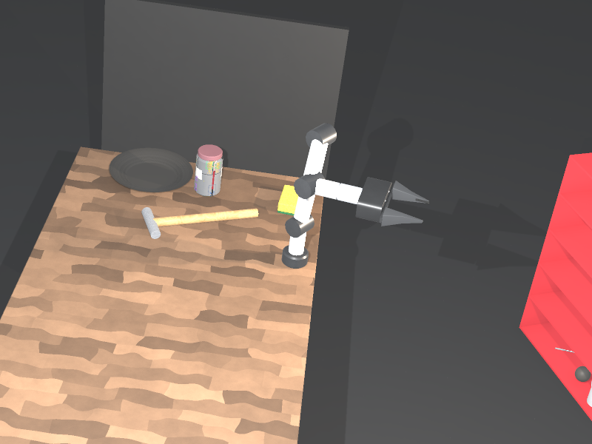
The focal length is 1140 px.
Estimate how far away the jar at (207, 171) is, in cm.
317.9
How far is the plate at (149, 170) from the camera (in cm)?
321.4
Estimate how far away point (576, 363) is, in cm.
421.8
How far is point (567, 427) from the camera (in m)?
3.94
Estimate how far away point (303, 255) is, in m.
2.95
